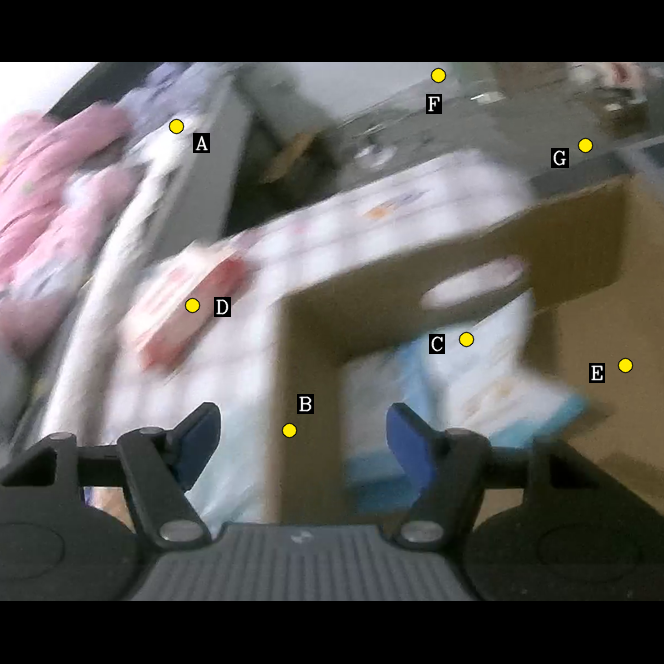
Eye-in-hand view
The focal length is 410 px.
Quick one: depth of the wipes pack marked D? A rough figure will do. around 0.48 m
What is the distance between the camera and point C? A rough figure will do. around 0.32 m
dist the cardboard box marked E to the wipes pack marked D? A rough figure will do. around 0.46 m
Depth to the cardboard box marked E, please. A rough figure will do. around 0.26 m
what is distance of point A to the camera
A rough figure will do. around 1.12 m
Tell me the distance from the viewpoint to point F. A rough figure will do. around 1.47 m
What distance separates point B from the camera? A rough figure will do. around 0.26 m
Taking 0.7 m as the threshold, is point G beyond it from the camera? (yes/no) yes
